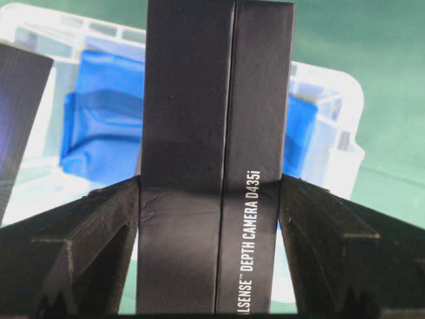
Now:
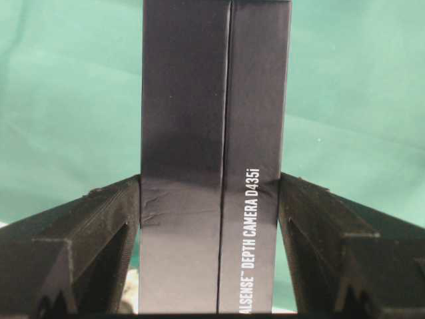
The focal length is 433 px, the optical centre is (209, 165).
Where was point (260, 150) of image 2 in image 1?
moved
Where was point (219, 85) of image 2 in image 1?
moved
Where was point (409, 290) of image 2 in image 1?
on the gripper
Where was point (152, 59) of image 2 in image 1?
moved
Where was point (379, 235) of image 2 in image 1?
on the gripper
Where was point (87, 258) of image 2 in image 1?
on the gripper
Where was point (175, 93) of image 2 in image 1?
moved
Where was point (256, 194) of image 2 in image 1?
moved
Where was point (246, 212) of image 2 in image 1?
moved
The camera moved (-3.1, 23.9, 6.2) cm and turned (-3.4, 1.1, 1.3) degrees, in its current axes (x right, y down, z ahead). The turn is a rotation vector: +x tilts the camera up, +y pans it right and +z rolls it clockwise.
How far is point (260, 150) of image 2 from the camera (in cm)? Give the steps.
Same point in image 1: it moved, so can't triangulate
Depth by eye ≈ 14.3 cm
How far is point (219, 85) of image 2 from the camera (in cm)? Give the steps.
Same point in image 1: it moved, so can't triangulate
Depth by eye ≈ 13.9 cm
